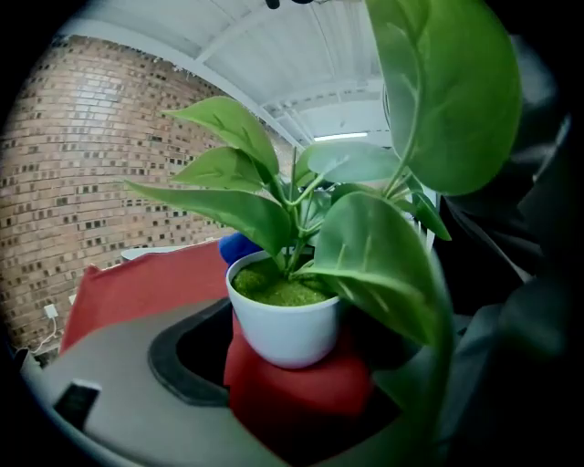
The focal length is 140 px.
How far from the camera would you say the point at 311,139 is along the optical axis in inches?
140.84
